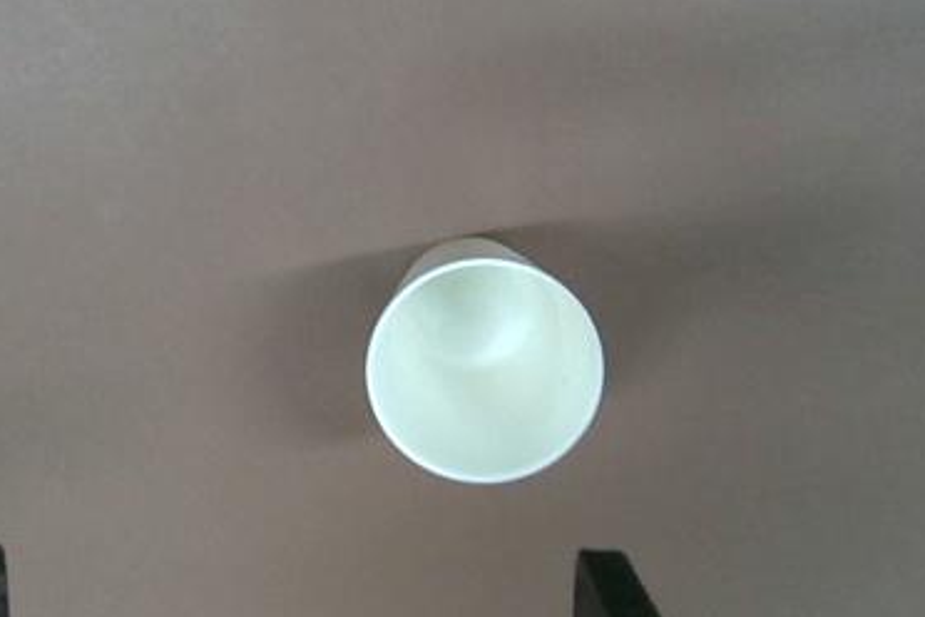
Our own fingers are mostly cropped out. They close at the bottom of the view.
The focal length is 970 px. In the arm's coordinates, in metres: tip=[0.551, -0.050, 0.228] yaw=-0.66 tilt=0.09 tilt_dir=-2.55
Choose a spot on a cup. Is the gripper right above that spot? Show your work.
Cup: at (483, 357)
Going straight down, the gripper lands at: (341, 292)
Error right in the image ≈ 0.058 m
Error up in the image ≈ -0.027 m
Image right, in the arm's axes = (cos(yaw), sin(yaw)) = (cos(-0.66), sin(-0.66)) = (0.790, -0.613)
Image up, in the arm's axes = (-sin(yaw), cos(yaw)) = (0.613, 0.790)
Move = error right × image right + error up × image up = 0.058 × (0.790, -0.613) + (-0.027) × (0.613, 0.790) = (0.029, -0.057) m
Target = tip + move = (0.551, -0.050) + (0.029, -0.057) = (0.580, -0.107) m
Length of the move = √(0.029² + (-0.057)²) = 0.064 m
Lined up (within 0.02 m)? 0.064 ≥ 0.02, so no
